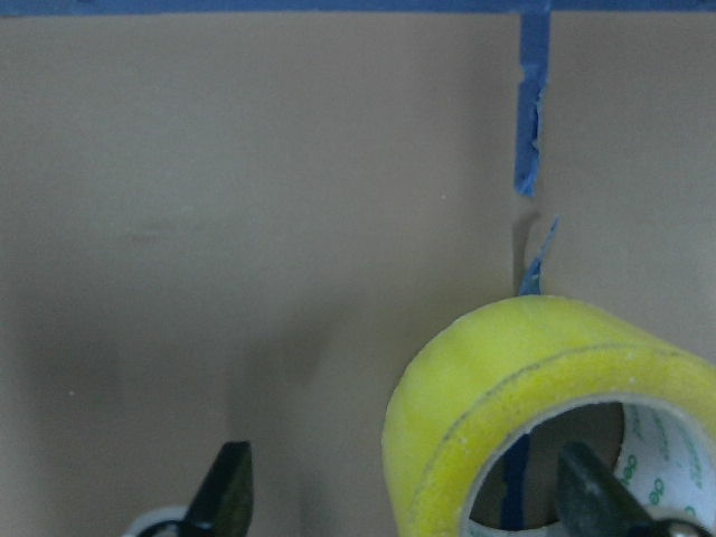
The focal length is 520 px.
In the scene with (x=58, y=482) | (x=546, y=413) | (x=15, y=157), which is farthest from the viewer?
(x=58, y=482)

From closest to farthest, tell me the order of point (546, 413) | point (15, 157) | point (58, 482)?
point (546, 413) < point (15, 157) < point (58, 482)

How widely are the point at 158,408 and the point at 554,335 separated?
142 mm

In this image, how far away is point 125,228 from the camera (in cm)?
18.0

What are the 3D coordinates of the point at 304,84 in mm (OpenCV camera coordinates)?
(-21, -62, 177)

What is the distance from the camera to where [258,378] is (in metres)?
0.194

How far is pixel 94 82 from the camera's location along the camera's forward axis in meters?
0.173

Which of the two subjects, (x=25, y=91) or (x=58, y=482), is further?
(x=58, y=482)

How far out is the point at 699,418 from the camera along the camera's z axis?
0.161m

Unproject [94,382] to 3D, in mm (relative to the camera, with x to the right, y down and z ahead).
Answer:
(-98, 41, 189)

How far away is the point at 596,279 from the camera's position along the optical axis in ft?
0.669

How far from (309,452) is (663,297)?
15.4cm

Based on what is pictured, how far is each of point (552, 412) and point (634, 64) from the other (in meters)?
0.128

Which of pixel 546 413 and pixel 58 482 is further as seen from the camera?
pixel 58 482

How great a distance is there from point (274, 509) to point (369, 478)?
4.0cm

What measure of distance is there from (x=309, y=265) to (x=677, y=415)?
128 millimetres

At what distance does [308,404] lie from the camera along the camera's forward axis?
0.199 meters

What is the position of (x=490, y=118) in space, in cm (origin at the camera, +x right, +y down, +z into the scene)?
(4.4, -5.4, 18.6)

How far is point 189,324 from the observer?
0.188 m

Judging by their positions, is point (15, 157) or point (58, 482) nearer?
point (15, 157)

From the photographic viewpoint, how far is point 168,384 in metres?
0.191

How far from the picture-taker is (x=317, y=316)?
0.631 ft

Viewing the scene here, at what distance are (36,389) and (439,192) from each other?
0.527 feet
